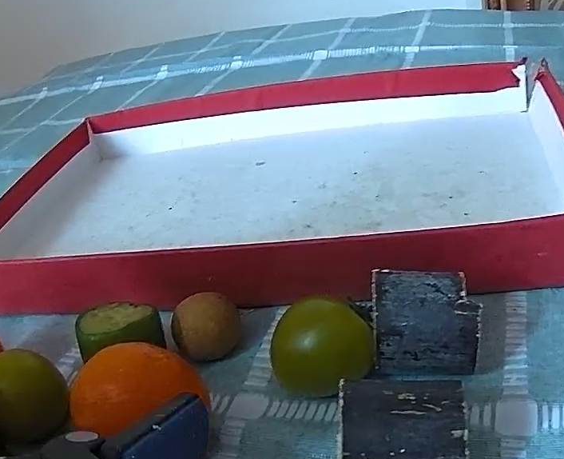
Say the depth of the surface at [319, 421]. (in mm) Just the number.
188

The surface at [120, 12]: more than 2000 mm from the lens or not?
no

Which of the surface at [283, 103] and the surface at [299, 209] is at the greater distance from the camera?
surface at [283, 103]

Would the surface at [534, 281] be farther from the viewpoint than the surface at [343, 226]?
no

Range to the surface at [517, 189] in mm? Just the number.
283

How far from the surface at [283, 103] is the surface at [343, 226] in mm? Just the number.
136

